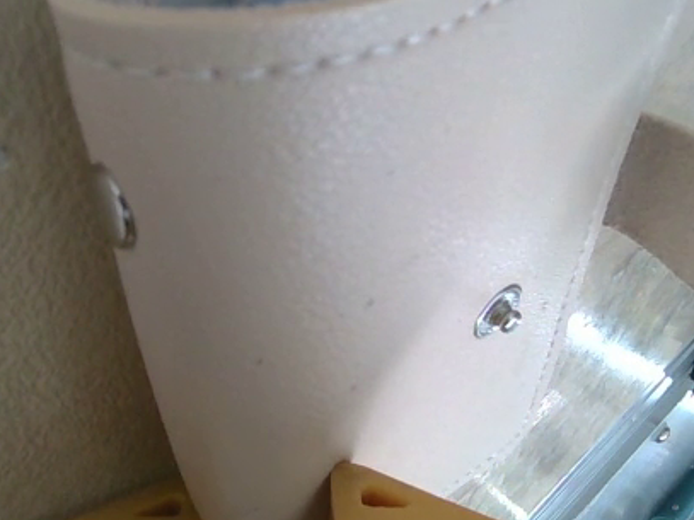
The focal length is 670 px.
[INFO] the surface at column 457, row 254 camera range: 69 millimeters
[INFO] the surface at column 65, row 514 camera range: 76 millimeters
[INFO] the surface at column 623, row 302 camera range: 199 millimeters
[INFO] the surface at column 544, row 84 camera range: 64 millimeters
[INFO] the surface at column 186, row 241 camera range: 46 millimeters
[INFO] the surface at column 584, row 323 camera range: 178 millimeters
